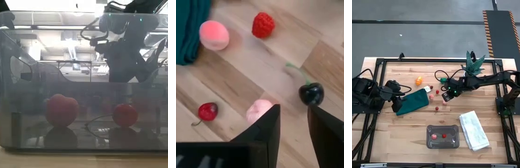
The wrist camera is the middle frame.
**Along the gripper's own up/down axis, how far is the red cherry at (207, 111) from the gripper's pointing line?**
Offset is 39mm down.

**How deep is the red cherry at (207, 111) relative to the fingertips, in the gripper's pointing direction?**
Roughly 62mm.

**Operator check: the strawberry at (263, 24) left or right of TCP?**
That's left.

